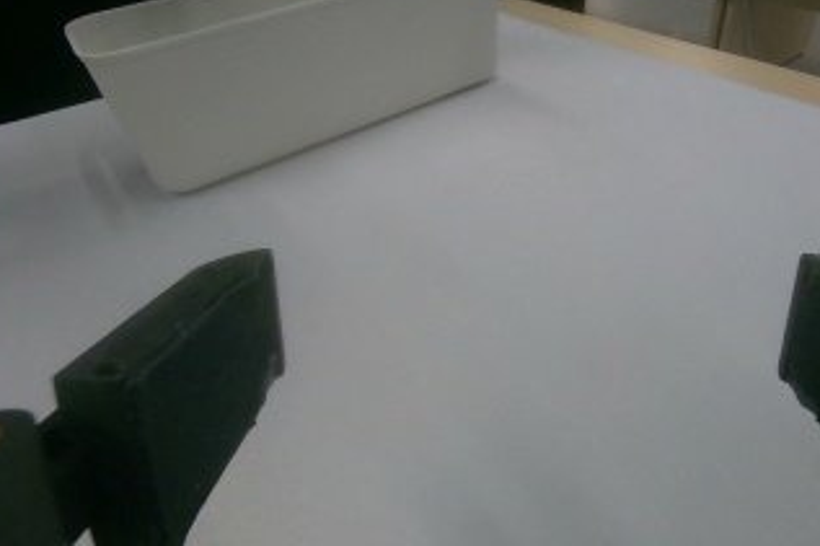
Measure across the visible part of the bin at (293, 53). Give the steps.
Physical size ≈ 25.8 cm
Edges: (112, 110), (495, 11)
Apparent size = √((495 - 112)² + (110 - 11)²) = 396 px
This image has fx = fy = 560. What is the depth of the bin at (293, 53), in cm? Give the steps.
Distance from the camera = focal length × physical size / apparent size = 560 × 25.8 / 396 = 36.5 cm
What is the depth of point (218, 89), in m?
0.329
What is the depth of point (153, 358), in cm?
6.2
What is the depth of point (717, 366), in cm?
22.4
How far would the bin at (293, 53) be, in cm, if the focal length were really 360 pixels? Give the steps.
Distance from the camera = focal length × physical size / apparent size = 360 × 25.8 / 396 = 23.5 cm
